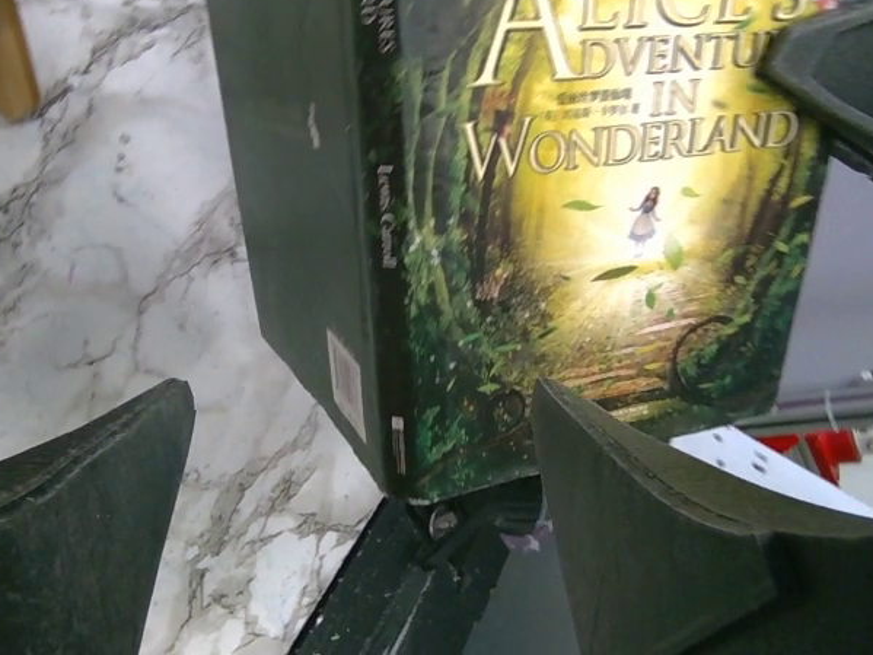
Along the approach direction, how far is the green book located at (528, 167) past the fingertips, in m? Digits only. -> 0.062
